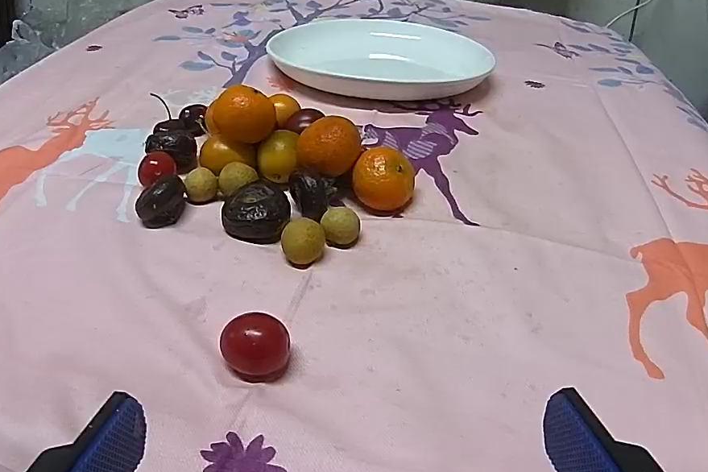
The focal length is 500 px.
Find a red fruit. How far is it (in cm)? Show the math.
Pixel: (252, 341)
Edges: (219, 345), (290, 345)
Size in pixels = 290 - 219 = 71 px
Physical size: about 3.3 cm
Distance = focal length * physical size / size in pixels = 500 * 3.3 / 71 = 23.2 cm
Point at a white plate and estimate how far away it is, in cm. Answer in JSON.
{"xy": [345, 57], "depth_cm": 56.5}
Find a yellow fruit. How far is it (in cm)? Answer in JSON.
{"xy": [216, 151], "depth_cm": 33.8}
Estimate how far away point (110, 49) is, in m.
0.603
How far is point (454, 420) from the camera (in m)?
0.205
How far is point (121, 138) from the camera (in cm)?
41.3
